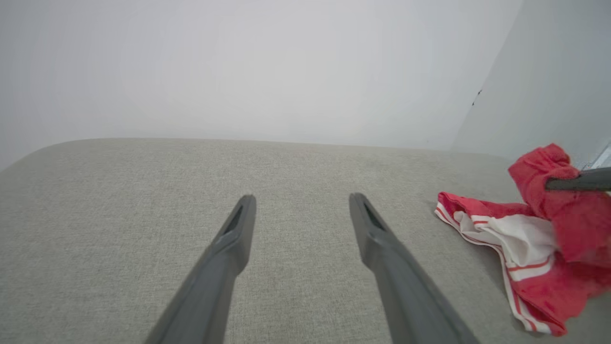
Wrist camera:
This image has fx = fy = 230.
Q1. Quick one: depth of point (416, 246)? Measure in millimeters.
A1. It's about 259 millimetres away.

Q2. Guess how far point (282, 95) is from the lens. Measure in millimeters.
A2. Depth: 583 millimetres.

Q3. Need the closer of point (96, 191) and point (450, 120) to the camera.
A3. That's point (96, 191).

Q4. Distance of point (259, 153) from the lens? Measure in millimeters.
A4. Depth: 395 millimetres.

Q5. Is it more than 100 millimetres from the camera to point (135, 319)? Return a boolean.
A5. true

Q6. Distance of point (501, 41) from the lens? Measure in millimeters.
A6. I'd say 630 millimetres.

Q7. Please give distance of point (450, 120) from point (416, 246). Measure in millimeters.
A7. Around 627 millimetres.

